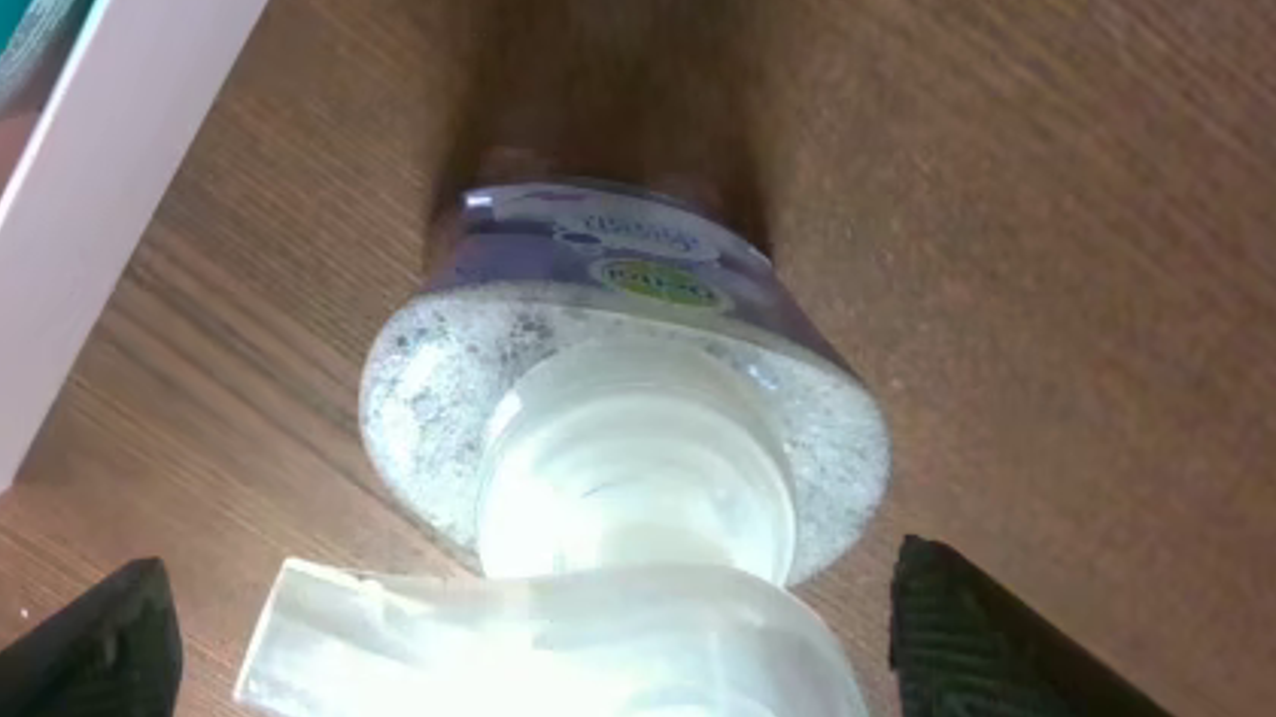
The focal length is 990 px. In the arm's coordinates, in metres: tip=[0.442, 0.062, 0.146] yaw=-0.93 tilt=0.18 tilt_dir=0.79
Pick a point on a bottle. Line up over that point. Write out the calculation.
Bottle: pixel (630, 439)
Going straight down, the gripper lands at: (493, 614)
Error right in the image ≈ 0.016 m
Error up in the image ≈ 0.002 m
Image right, in the arm's axes = (cos(yaw), sin(yaw)) = (cos(-0.93), sin(-0.93)) = (0.598, -0.802)
Image up, in the arm's axes = (-sin(yaw), cos(yaw)) = (0.802, 0.598)
Move = error right * image right + error up * image up = 0.016 * (0.598, -0.802) + 0.002 * (0.802, 0.598) = (0.011, -0.012) m
Target = tip + move = (0.442, 0.062) + (0.011, -0.012) = (0.453, 0.050) m
Distance to move = sqrt(0.011^2 + (-0.012)^2) = 0.016 m
Lined up to begin with (within 0.02 m)? 0.016 < 0.02, so yes
